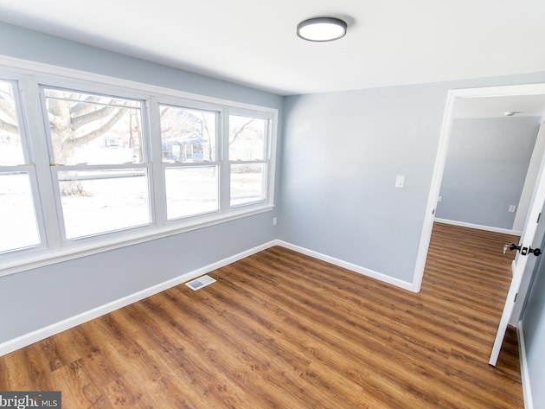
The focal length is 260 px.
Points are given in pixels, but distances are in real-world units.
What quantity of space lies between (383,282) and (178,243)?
2539 mm

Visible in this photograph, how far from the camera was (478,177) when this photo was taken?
5.50 metres

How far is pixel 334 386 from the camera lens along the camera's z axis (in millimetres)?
1774

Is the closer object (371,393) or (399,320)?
(371,393)

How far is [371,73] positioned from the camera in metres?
2.46

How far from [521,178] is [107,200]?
697 cm

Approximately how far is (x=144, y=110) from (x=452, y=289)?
397 cm

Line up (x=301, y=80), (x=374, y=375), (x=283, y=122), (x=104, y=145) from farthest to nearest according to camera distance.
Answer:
(x=283, y=122) > (x=301, y=80) > (x=104, y=145) > (x=374, y=375)

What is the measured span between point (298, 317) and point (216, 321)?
0.78m

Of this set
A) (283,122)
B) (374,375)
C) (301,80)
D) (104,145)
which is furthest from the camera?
(283,122)

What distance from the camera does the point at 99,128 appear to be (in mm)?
2219

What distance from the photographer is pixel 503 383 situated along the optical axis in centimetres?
185

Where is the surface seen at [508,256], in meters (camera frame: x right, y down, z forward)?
(3.90, 0.86, 4.29)

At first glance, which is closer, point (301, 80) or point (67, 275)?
point (67, 275)

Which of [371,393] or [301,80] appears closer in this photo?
[371,393]

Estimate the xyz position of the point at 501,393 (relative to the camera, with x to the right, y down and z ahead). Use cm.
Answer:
(156, 129, 177)

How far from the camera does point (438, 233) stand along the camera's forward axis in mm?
5197

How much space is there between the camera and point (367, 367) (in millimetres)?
1944

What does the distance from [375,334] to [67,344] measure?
256cm

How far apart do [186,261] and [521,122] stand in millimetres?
6523

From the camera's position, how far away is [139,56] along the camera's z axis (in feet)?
7.31

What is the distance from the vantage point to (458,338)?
2.31m

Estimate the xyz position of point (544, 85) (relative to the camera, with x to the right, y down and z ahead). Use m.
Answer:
(2.25, -0.99, 2.16)
